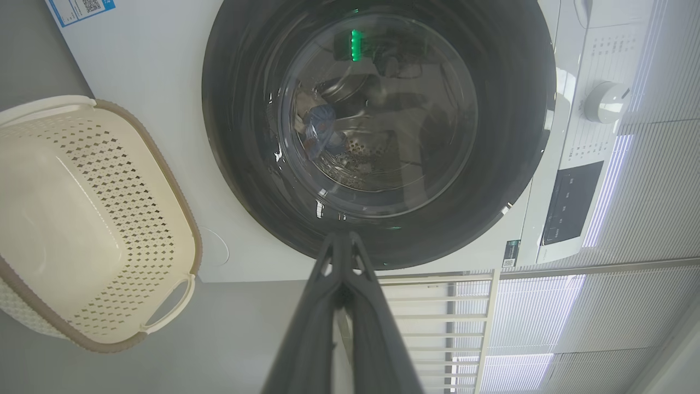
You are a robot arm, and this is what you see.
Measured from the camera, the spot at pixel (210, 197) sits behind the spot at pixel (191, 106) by 8.0 cm.
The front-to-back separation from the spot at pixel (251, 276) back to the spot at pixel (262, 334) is 30.3 cm.
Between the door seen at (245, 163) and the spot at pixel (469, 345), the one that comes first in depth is the door seen at (245, 163).
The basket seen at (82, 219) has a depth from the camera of 39.2 cm.
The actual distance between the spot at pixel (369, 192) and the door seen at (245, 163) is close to 21.2 cm.
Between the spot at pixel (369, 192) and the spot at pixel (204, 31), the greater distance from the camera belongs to the spot at pixel (369, 192).
